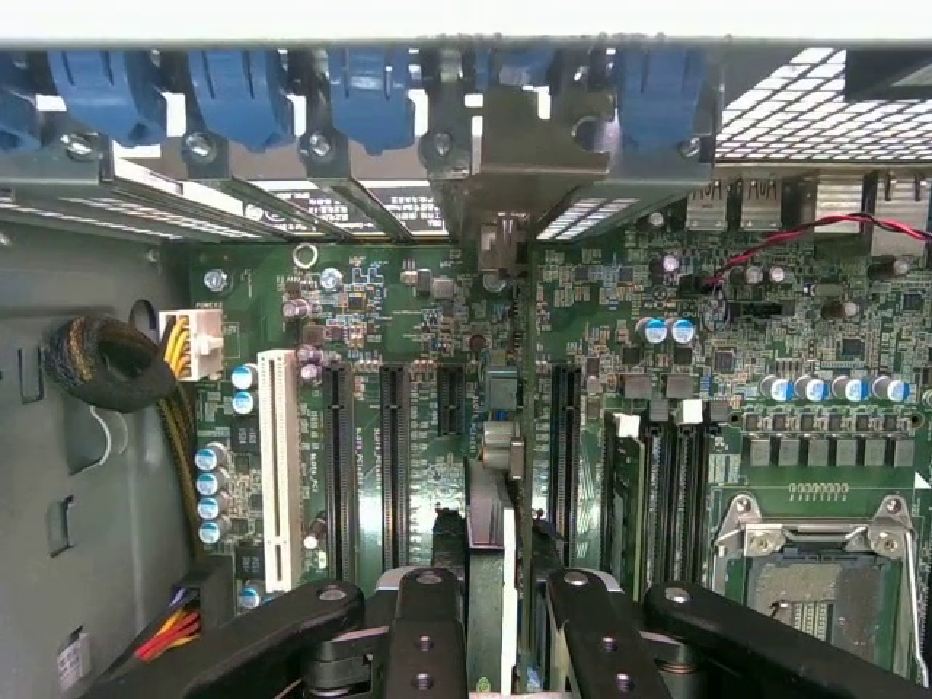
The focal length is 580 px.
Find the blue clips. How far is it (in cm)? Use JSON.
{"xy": [233, 89], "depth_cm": 8.1}
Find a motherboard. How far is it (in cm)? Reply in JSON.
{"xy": [408, 290], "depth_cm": 20.5}
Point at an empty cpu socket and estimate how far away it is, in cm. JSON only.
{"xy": [816, 568], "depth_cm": 21.2}
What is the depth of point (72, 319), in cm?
15.3
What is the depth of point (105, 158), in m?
0.096
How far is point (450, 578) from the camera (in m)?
0.107
